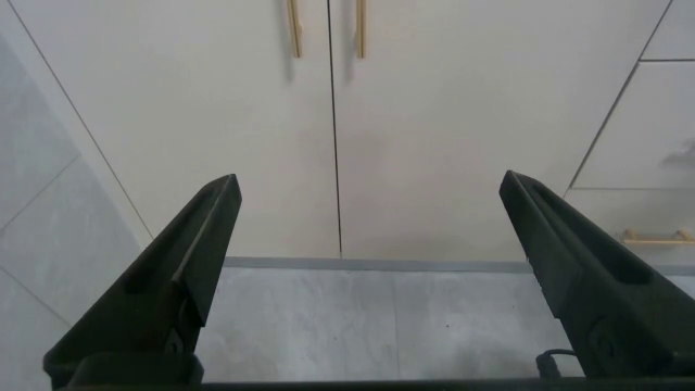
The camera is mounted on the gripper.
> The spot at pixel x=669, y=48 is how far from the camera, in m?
About 0.446m.
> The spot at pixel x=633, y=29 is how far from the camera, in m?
About 0.432m.
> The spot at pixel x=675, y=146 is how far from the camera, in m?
About 0.541m.
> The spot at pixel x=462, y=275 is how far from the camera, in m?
About 0.823m.
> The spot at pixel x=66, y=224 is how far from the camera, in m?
About 0.564m.
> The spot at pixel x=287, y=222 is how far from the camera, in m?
About 0.679m.
